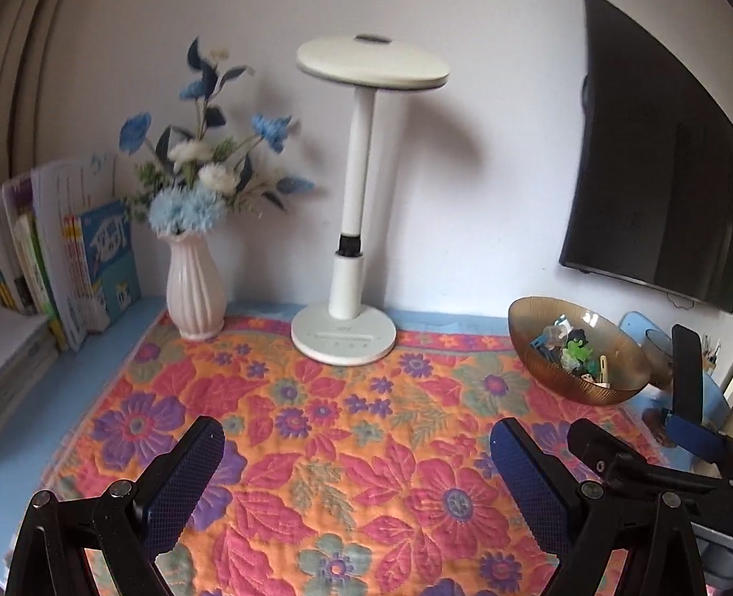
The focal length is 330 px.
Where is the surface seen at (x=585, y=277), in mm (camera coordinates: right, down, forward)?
(474, -55, 598)

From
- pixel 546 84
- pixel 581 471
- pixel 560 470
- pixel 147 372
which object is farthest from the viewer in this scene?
pixel 546 84

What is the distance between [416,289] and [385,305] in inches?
2.55

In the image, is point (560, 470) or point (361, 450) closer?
point (560, 470)

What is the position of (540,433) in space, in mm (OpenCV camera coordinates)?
(212, 158, 331)

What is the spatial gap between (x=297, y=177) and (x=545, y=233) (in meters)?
0.459

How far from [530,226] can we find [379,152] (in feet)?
1.007

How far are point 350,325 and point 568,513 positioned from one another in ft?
1.453

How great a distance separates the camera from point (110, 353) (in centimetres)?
38.1

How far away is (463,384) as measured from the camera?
1.352 feet

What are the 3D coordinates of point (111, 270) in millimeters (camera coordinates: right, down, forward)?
(-437, -58, 442)

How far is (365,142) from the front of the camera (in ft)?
1.307

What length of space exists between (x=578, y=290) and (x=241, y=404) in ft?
2.222

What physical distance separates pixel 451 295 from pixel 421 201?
184 mm

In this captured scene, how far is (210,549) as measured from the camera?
0.177 meters

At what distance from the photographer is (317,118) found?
0.454m

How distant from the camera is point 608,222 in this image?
1.459ft

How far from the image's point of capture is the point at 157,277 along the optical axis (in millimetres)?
539

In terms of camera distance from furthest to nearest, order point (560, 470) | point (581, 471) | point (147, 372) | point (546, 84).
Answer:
point (546, 84), point (147, 372), point (581, 471), point (560, 470)

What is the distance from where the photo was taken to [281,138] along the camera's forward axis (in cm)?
39.2

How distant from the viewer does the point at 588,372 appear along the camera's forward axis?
418 millimetres

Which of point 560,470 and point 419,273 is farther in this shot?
point 419,273

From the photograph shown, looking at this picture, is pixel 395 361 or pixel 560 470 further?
pixel 395 361
